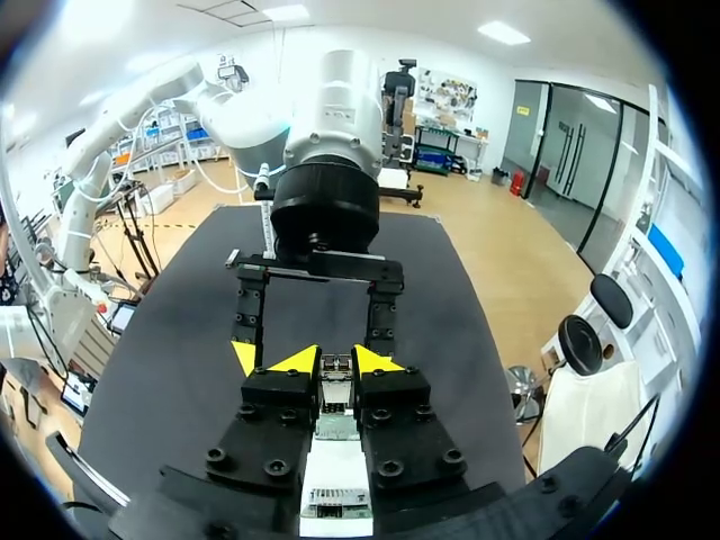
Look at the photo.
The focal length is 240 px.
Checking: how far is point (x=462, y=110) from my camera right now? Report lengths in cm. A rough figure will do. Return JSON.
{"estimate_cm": 308}

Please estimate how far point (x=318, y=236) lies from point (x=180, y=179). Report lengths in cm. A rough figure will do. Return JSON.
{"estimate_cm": 342}

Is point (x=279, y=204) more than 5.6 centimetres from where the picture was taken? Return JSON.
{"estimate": true}

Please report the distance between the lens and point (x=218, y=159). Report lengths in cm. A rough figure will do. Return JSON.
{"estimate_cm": 357}

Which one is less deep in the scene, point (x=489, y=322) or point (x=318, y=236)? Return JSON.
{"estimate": "point (x=318, y=236)"}

